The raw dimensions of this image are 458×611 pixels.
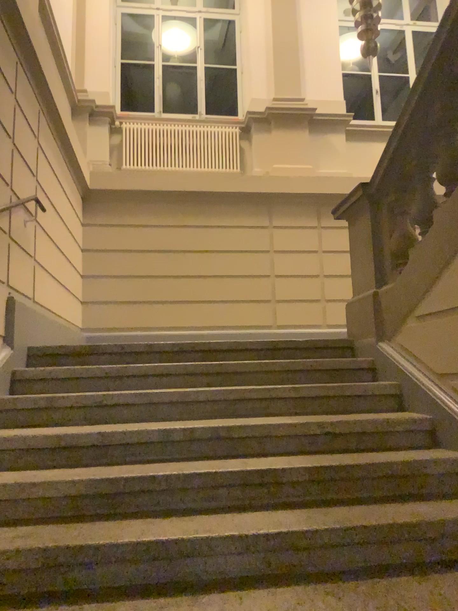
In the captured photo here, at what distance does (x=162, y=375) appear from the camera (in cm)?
308

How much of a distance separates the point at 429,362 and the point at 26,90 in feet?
9.46

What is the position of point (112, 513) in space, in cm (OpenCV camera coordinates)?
(-43, 79, 187)

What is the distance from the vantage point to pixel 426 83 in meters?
2.68

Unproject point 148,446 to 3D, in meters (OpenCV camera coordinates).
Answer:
(-0.36, 0.67, 2.31)

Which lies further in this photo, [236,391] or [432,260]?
[236,391]

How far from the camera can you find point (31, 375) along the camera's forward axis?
2.97 m

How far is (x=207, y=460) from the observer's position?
2174 mm

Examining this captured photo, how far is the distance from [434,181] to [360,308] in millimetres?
951

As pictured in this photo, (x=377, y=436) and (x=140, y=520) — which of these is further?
(x=377, y=436)

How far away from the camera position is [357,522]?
1.77 meters

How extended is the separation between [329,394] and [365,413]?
0.24m

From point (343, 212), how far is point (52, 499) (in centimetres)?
264

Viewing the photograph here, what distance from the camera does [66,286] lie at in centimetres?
462

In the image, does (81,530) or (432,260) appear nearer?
(81,530)

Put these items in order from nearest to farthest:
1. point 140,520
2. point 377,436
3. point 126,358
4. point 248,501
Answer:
point 140,520, point 248,501, point 377,436, point 126,358

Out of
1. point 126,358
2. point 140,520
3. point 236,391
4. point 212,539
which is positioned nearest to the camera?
point 212,539

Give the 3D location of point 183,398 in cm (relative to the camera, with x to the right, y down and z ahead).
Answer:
(-24, 54, 277)

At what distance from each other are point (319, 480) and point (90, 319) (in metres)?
3.41

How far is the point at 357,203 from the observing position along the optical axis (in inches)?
138

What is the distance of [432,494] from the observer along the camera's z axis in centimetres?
209

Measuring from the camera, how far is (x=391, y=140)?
2.99 meters

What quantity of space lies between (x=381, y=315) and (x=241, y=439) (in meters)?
1.30
